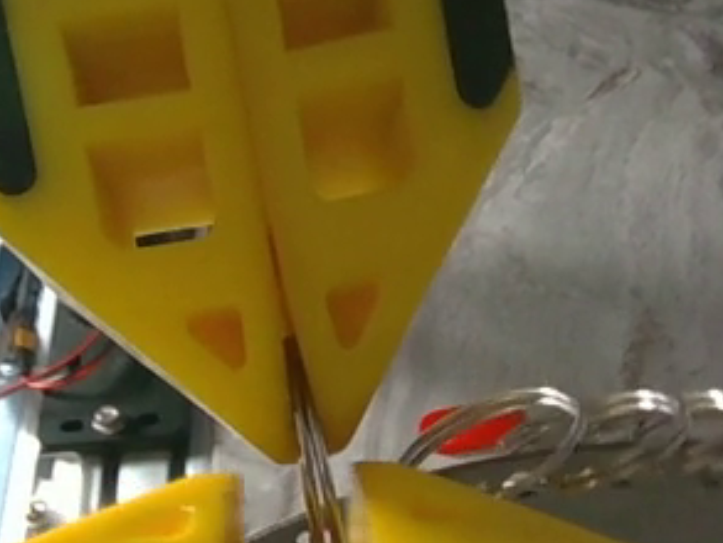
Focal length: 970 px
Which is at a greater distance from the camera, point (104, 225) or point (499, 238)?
Point (499, 238)
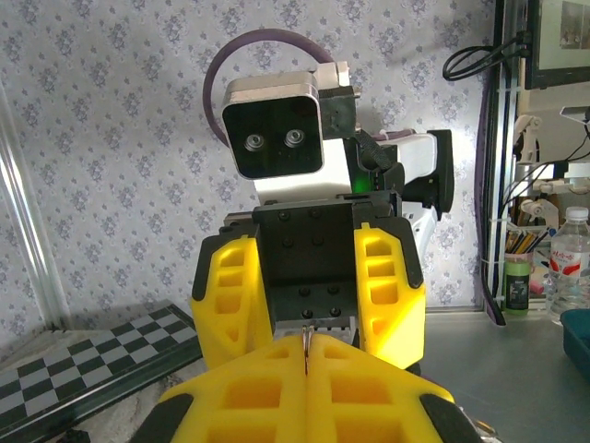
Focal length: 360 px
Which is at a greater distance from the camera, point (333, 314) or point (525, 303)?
Point (525, 303)
